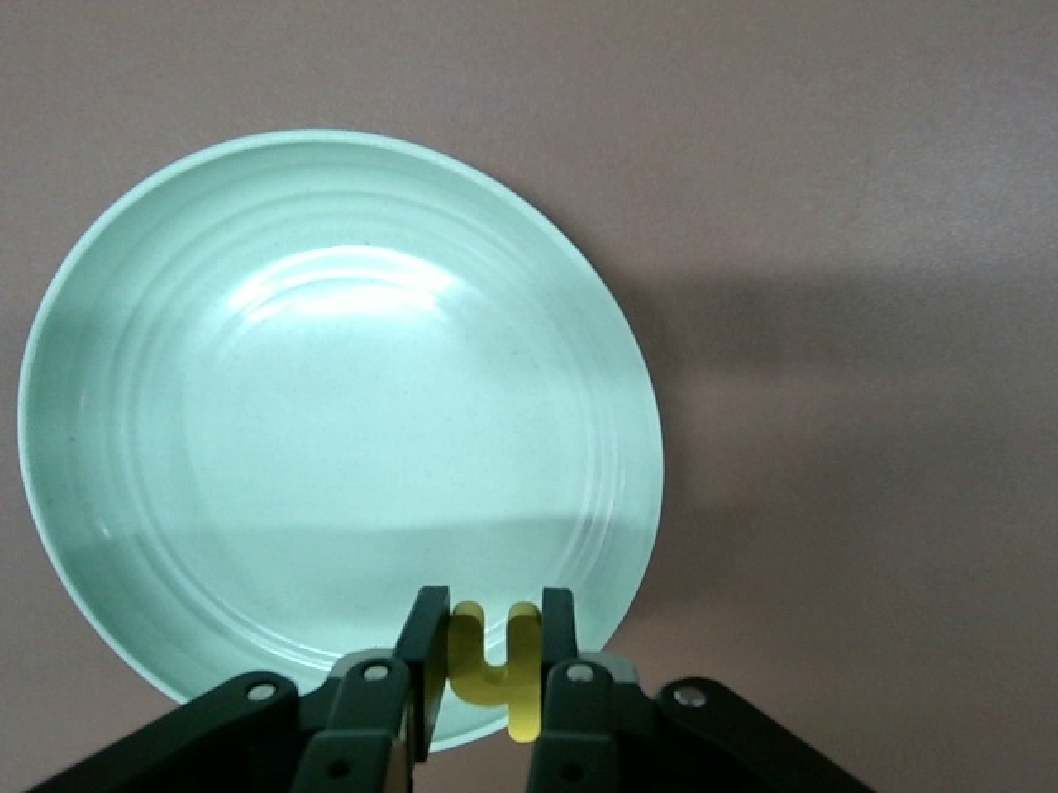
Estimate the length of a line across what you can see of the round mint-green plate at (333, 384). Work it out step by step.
Physical size: about 19.4 cm
Opposite edges: (21, 450), (642, 361)
Size in pixels = sqrt((642 - 21)^2 + (450 - 361)^2) = 627 px
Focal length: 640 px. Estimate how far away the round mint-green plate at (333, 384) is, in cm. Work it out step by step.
Depth = focal length * physical size / size in pixels = 640 * 19.4 / 627 = 19.8 cm
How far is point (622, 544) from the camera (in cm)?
20.1
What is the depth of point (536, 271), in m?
0.190
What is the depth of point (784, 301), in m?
0.204
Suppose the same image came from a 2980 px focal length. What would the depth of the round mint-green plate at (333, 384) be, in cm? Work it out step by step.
Depth = focal length * physical size / size in pixels = 2980 * 19.4 / 627 = 92.2 cm
